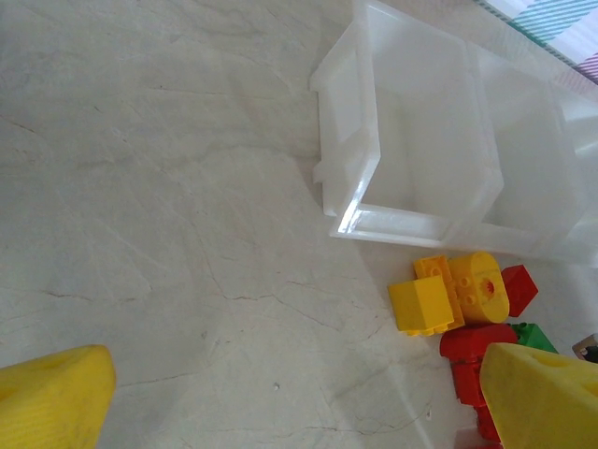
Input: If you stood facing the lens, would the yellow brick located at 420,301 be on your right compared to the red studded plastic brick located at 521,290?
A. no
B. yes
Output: B
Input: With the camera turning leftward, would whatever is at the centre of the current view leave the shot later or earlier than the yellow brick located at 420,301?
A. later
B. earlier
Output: A
